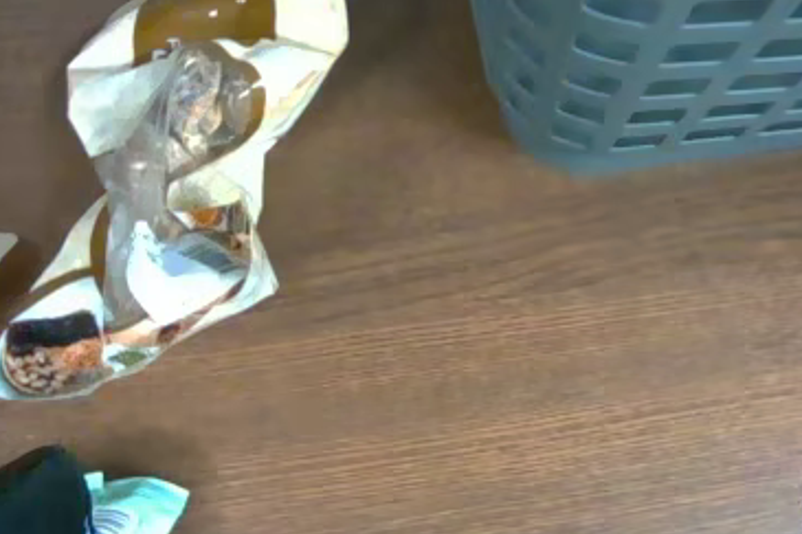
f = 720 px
The camera is staying still. Which way should the tan snack packet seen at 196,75 move so it's centred from side to side in the photo?
A: left
B: right
Answer: B
Is the claw hovering to the left of the green snack bag seen at 139,506?
A: Yes
B: No
Answer: B
Down or up in the picture: which way must the green snack bag seen at 139,506 go to end up at the tan snack packet?
A: up
B: down
Answer: A
